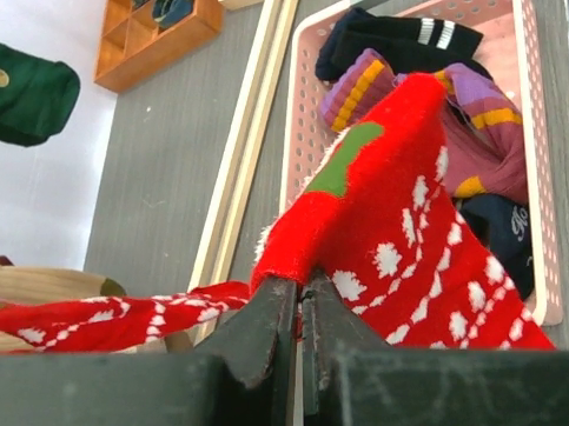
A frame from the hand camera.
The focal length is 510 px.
[request] From where this photo was taken, how far away is the surface at 264,92?
(a) 599 mm
(b) 378 mm
[reply] a
[request] Measure how far the surface at 401,19 and the surface at 202,175 are from each other.
(a) 335 mm
(b) 238 mm
[reply] a
[request] For the surface at 368,95 and the surface at 262,341, which is farther from the camera?
(a) the surface at 368,95
(b) the surface at 262,341
[reply] a
